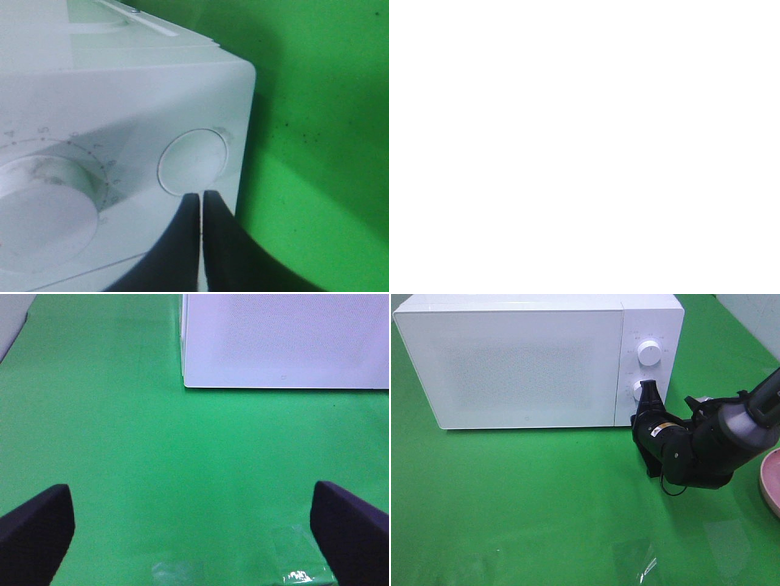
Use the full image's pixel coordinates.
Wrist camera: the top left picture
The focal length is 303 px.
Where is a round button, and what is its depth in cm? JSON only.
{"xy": [193, 161], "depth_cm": 13.4}
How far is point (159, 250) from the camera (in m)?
0.08
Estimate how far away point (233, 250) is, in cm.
7.8
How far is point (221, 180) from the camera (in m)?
0.15
